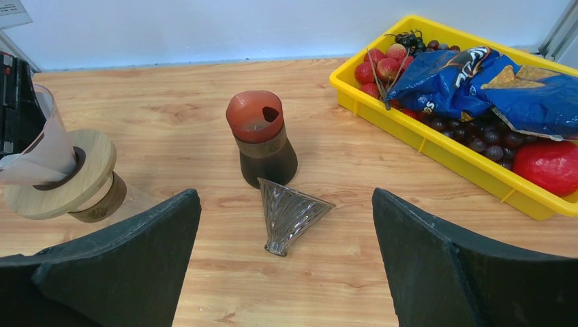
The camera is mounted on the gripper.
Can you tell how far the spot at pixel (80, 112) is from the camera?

Approximately 0.611 m.

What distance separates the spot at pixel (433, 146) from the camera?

Approximately 0.422 m.

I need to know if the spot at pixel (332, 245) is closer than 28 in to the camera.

Yes.

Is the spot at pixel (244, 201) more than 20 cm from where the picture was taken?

Yes.

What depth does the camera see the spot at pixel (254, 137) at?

Approximately 0.363 m.

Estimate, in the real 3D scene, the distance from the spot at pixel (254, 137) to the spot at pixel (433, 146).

Approximately 0.260 m.

